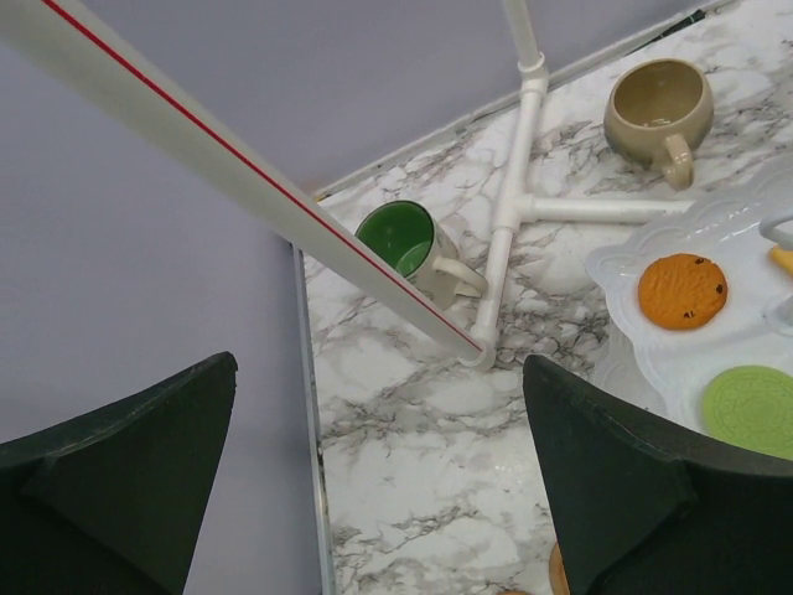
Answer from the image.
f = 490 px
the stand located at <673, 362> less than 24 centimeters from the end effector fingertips yes
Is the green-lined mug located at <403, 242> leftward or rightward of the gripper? right
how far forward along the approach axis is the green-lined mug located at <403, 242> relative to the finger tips about 348 millimeters
